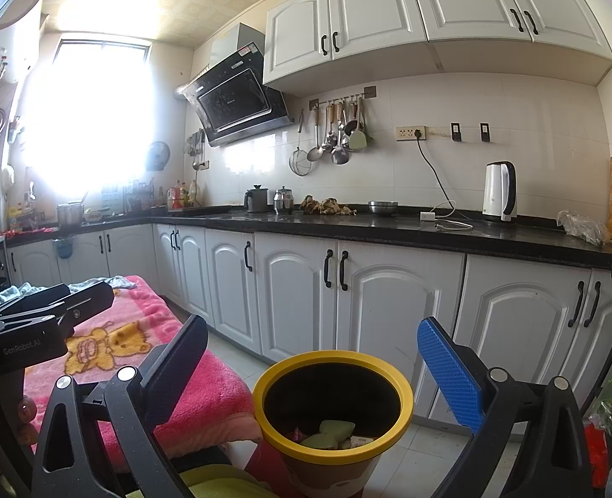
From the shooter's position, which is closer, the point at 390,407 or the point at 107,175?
the point at 390,407

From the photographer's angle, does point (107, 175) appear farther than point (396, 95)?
Yes

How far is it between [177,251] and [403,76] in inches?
66.02

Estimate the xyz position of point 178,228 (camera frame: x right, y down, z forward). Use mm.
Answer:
(-793, -125, 1480)

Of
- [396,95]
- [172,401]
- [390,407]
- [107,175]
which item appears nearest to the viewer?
[172,401]

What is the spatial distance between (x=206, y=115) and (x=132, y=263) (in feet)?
4.219

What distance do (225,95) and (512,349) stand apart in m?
2.037

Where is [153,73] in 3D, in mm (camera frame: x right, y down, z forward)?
(-1638, -1855, 1925)

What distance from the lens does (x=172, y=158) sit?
7.475ft

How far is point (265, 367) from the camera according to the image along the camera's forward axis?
119.7 cm

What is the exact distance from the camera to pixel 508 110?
0.773 meters

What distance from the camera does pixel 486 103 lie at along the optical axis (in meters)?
0.831

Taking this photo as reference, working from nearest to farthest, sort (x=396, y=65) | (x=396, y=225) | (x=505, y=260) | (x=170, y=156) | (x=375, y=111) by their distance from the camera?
(x=505, y=260) → (x=396, y=225) → (x=396, y=65) → (x=375, y=111) → (x=170, y=156)

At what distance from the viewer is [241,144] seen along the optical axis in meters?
1.834

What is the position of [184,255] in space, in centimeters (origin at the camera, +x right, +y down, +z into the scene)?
(-74.8, 4.0, 148.0)

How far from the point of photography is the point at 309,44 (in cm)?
99.2

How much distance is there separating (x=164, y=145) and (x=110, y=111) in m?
0.709

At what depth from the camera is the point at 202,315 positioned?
147.0 cm

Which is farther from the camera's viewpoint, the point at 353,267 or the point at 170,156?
the point at 170,156

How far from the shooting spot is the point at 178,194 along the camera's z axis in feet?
6.838

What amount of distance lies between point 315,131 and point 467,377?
1.536 m

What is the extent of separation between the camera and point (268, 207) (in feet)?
5.530

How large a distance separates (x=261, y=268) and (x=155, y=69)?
261.2cm
